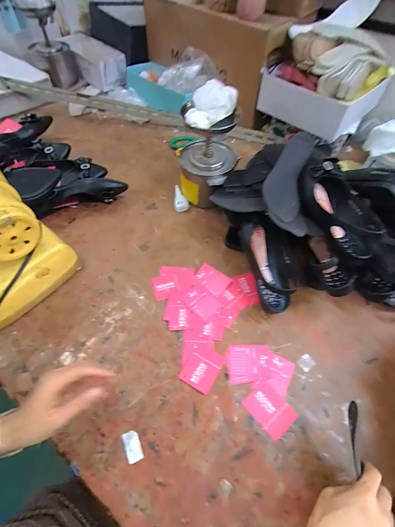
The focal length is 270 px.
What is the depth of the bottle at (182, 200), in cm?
71.0
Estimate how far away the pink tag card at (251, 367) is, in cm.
48.7
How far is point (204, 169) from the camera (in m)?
0.627
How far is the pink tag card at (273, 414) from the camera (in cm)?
44.5
